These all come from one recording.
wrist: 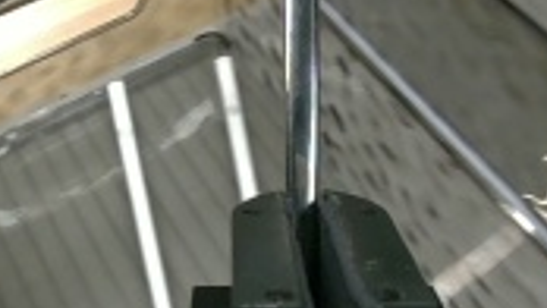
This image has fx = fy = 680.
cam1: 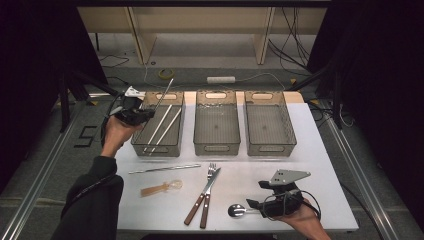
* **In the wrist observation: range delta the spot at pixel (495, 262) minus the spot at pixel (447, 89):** -7.9 cm
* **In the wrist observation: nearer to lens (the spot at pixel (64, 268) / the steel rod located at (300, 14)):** the steel rod located at (300, 14)
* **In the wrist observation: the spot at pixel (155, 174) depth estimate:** 28.4 cm
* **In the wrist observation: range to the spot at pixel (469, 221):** 20.9 cm
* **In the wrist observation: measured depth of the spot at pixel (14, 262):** 26.2 cm
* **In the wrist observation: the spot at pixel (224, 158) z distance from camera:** 28.8 cm
